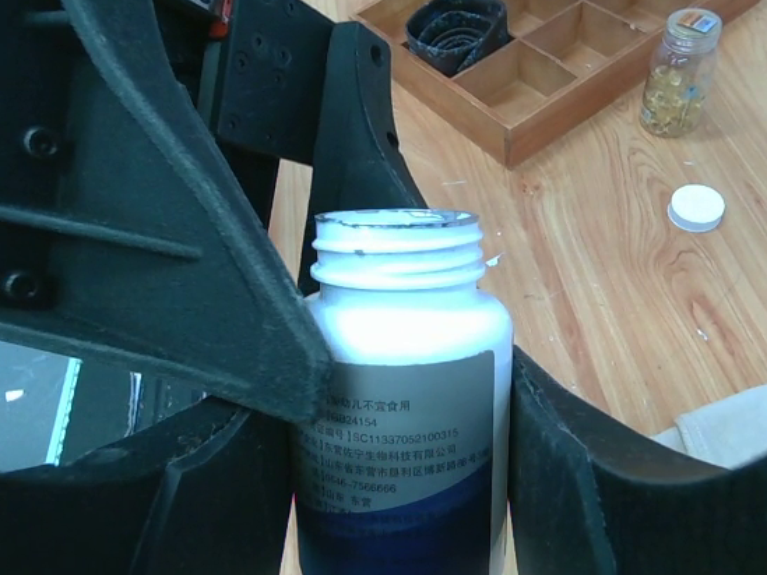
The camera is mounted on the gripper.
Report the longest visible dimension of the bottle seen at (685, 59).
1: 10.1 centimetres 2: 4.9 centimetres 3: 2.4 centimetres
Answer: 1: 10.1 centimetres
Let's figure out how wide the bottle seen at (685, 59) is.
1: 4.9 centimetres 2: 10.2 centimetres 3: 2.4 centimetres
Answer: 1: 4.9 centimetres
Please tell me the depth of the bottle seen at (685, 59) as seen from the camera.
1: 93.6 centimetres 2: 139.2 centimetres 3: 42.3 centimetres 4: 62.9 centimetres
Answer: 3: 42.3 centimetres
